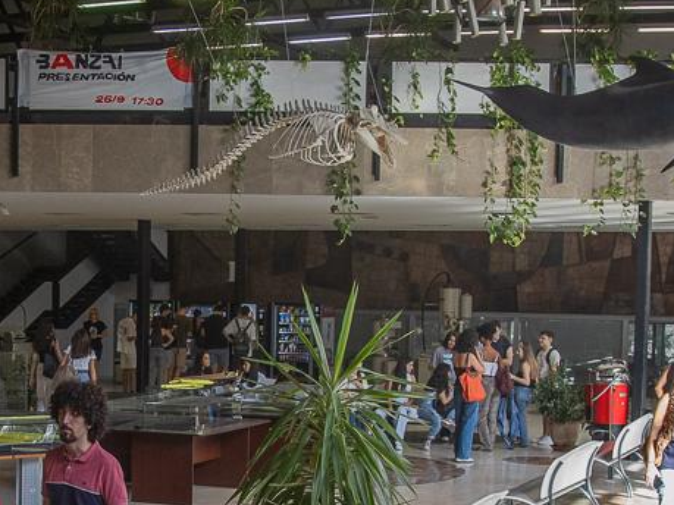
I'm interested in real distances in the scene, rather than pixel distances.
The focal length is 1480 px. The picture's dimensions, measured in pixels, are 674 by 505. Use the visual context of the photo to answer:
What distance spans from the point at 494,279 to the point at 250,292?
5567mm

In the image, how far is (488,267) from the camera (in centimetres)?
3269

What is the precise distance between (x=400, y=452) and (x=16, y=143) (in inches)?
431

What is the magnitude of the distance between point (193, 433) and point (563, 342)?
56.4 ft

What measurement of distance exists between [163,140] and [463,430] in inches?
188

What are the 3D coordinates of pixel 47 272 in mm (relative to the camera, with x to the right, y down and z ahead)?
(-6173, 411, 31313)

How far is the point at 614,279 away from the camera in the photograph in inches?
1263

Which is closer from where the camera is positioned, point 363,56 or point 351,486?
point 351,486

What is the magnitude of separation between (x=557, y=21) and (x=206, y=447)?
13.6 meters

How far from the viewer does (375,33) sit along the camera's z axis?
785 inches

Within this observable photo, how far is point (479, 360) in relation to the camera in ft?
57.0

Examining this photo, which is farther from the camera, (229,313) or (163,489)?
(229,313)

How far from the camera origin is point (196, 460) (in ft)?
47.5

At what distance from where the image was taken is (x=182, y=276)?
114ft

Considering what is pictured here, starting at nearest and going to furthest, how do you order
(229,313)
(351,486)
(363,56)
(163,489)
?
(351,486)
(163,489)
(363,56)
(229,313)

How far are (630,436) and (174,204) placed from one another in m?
6.93

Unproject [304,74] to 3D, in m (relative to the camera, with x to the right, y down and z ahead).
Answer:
(-0.38, -1.99, 16.86)

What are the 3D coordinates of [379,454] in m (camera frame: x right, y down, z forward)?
(0.19, 0.89, 6.50)

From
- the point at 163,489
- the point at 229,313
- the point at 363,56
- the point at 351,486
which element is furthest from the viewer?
the point at 229,313

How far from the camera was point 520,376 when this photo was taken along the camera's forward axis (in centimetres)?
1919

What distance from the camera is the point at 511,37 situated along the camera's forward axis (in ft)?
52.7

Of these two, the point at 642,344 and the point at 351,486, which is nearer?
the point at 351,486

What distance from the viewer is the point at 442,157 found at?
55.9 feet
